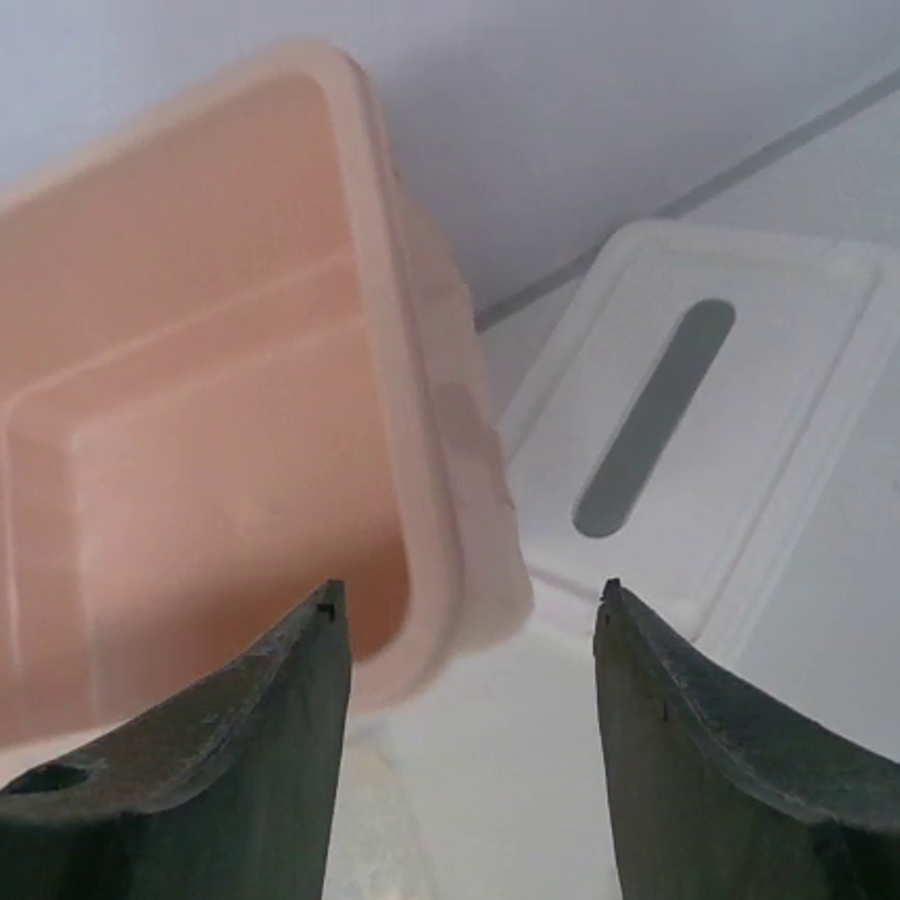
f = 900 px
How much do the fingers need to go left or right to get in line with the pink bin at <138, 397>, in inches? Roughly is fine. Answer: left 7 inches
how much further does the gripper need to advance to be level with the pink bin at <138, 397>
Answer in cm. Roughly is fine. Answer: 25 centimeters
